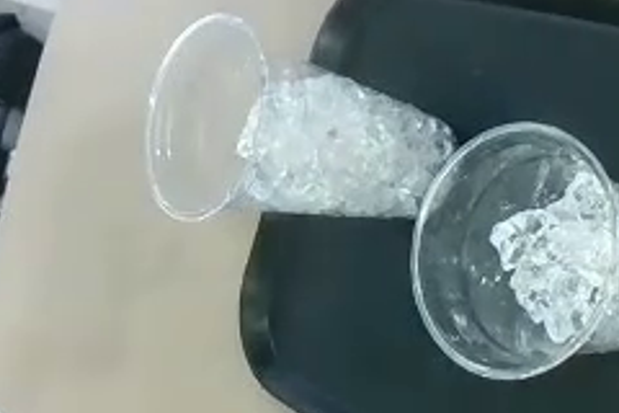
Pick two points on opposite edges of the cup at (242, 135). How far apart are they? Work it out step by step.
Actual size ≈ 13.7 cm
Opposite edges: (154, 90), (400, 215)
Apparent size = √((400 − 154)² + (215 − 90)²) = 276 px
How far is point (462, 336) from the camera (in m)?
0.34
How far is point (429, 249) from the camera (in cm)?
35.4
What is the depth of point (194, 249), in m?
0.63
